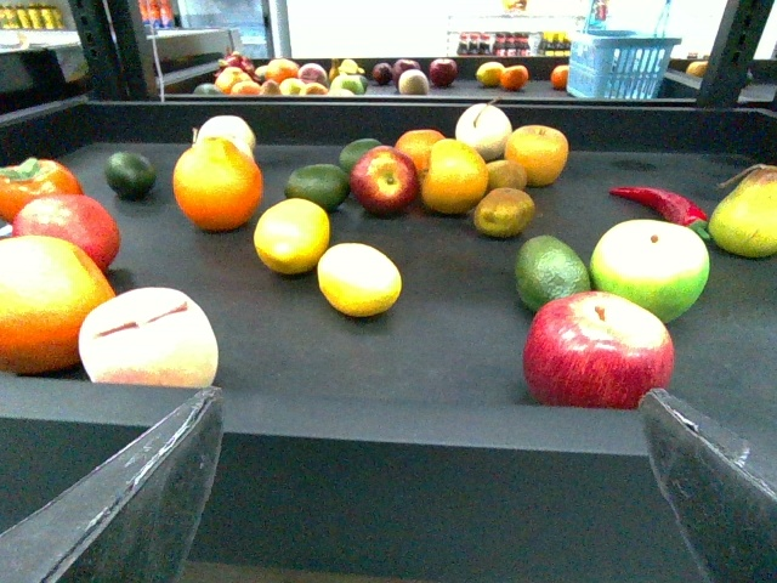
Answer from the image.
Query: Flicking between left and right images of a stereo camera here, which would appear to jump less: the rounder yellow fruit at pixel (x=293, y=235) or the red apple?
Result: the rounder yellow fruit
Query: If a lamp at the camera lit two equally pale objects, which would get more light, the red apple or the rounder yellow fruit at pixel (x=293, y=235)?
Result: the red apple
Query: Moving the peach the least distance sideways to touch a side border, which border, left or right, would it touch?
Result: left
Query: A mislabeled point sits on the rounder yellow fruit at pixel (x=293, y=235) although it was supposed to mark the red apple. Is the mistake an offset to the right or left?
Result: left
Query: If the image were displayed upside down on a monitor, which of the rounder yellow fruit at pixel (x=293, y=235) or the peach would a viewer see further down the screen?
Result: the rounder yellow fruit
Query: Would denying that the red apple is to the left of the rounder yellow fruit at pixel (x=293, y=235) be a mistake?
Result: no
